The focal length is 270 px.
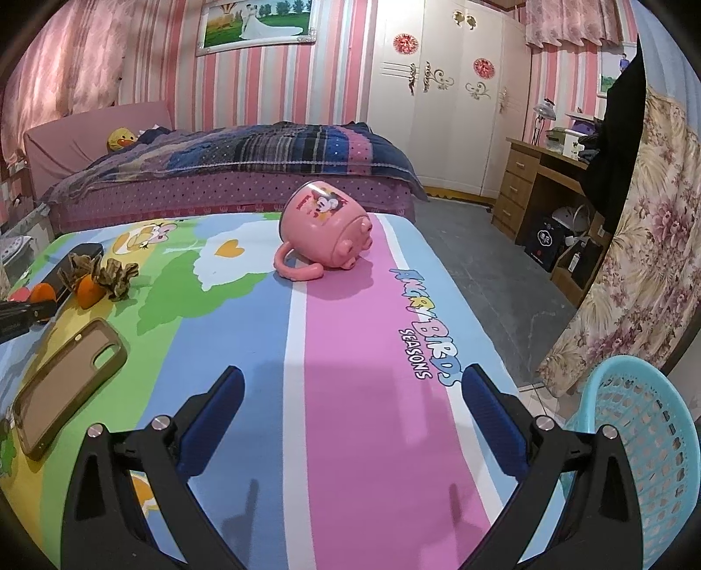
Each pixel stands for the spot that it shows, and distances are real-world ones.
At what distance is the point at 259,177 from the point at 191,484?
981 mm

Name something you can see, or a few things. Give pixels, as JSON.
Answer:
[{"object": "blue basket", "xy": [644, 443]}]

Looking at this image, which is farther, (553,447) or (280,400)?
(280,400)

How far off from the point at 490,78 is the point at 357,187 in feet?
6.962

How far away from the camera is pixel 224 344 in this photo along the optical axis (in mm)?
181

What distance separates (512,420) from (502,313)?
1.136 m

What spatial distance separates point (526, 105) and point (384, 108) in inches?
58.36

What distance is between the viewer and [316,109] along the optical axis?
233.9 cm

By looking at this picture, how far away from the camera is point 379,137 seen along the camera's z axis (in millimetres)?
1260

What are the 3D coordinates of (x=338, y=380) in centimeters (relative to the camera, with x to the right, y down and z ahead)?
(-0.9, 6.0, 16.7)

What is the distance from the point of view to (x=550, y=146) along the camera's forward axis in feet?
4.831

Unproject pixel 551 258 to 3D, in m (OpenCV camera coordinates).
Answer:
(1.271, -0.189, 1.367)

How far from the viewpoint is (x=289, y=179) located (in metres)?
0.909

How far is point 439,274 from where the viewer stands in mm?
284

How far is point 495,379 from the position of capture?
0.571 ft

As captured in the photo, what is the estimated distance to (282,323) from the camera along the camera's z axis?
205 millimetres

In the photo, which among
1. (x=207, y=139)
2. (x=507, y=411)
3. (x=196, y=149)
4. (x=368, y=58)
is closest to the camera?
(x=507, y=411)

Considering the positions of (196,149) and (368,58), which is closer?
(196,149)
